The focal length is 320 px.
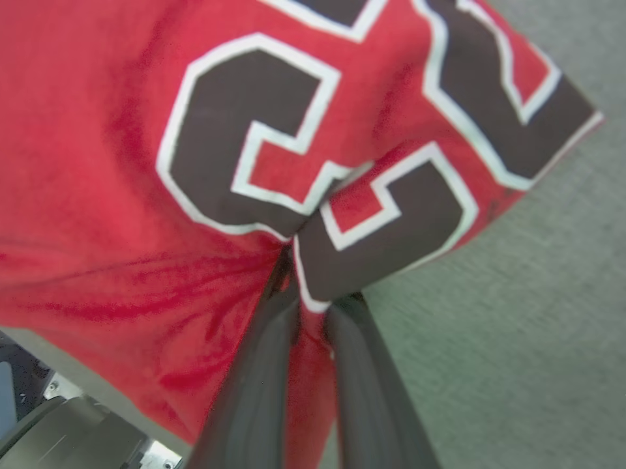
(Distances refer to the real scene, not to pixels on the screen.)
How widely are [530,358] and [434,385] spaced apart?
0.100ft

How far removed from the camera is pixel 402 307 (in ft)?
0.324

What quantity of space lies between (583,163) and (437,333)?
62 millimetres

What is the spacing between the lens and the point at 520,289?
3.70 inches

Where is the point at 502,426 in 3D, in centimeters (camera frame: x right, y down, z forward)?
(6.3, 6.4, 10.5)

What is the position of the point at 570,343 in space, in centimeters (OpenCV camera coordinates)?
(7.8, 3.3, 9.6)

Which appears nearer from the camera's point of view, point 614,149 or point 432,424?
point 614,149

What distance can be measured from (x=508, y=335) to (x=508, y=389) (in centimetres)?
2.0

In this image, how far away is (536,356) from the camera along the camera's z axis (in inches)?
3.87

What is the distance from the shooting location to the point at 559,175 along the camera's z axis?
0.284 ft

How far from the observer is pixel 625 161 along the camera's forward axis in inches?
3.33

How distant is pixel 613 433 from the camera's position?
4.03 inches

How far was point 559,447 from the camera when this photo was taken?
0.105 meters

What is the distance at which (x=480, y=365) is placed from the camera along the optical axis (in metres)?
0.101

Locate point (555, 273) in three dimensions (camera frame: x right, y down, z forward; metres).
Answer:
(0.070, 0.011, 0.092)

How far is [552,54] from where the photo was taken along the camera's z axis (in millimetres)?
81

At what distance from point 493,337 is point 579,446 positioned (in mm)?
53

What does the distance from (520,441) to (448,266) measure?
0.226 feet

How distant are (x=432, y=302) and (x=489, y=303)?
1.7 centimetres
